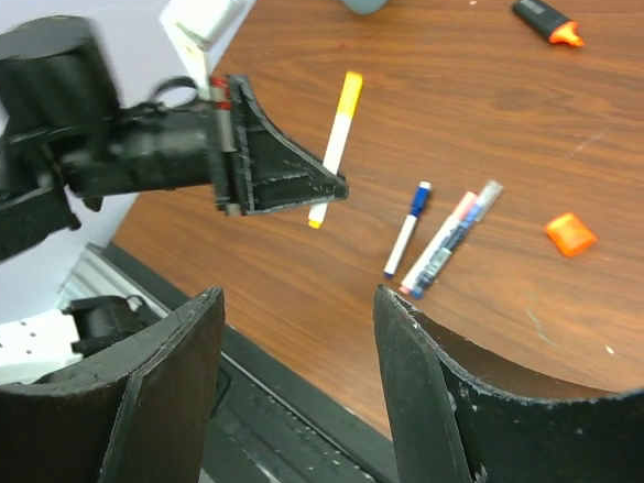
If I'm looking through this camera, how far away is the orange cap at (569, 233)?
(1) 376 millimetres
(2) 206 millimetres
1
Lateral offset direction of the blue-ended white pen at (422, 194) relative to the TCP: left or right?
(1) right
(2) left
1
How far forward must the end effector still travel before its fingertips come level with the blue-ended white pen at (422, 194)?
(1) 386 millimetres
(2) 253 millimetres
2
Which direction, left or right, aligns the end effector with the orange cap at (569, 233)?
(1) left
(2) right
2
